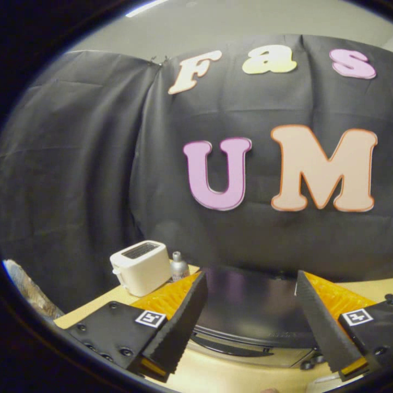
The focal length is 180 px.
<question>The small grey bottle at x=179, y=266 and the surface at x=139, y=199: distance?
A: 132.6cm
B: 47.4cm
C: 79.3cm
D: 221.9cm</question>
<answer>B</answer>
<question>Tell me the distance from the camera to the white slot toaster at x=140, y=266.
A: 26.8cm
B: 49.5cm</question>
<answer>B</answer>
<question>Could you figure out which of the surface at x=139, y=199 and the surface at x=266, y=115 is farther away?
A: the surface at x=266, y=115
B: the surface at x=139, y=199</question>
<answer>B</answer>
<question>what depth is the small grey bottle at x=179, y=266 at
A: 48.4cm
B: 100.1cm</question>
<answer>A</answer>
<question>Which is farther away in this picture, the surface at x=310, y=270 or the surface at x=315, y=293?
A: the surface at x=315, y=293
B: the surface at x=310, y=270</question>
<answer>B</answer>
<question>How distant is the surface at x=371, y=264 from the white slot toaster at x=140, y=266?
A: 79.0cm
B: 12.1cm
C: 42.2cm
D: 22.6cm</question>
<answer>A</answer>
